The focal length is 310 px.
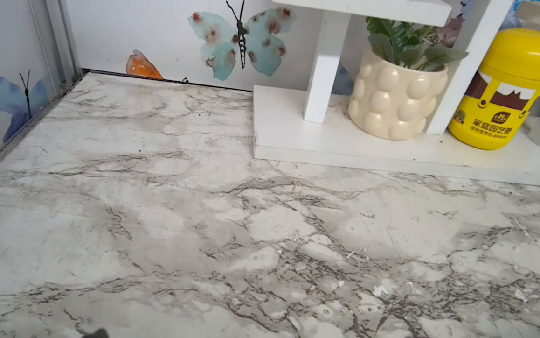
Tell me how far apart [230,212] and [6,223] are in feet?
0.592

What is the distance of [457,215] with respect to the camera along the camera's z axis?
329mm

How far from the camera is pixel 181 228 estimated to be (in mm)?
263

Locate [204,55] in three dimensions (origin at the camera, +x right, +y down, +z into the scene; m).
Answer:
(-0.101, -0.161, 0.475)

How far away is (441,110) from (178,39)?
367 mm

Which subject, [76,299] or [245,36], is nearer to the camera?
[76,299]

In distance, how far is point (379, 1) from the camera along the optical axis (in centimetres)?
26.9

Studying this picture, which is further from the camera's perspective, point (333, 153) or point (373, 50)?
point (373, 50)

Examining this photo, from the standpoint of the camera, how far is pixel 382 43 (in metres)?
0.377

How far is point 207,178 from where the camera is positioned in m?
0.314

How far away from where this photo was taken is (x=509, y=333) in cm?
23.9

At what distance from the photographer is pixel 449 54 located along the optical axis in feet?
1.168

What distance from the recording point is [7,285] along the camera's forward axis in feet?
0.669

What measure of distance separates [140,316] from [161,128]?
21.5cm

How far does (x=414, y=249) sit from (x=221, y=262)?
0.559 ft

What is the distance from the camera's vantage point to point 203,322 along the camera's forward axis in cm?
20.8

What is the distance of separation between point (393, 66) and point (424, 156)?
10.3 centimetres

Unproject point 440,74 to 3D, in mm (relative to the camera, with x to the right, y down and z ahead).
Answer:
(177, -92, 341)

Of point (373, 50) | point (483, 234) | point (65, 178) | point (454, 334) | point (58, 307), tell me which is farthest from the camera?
point (373, 50)

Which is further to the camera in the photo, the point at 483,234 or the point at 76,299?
the point at 483,234

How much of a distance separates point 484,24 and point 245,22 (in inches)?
11.30

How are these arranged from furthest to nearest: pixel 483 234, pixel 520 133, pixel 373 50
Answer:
pixel 520 133 > pixel 373 50 > pixel 483 234

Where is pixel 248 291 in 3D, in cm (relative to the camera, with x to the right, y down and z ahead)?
(-1.6, 8.5, 23.0)
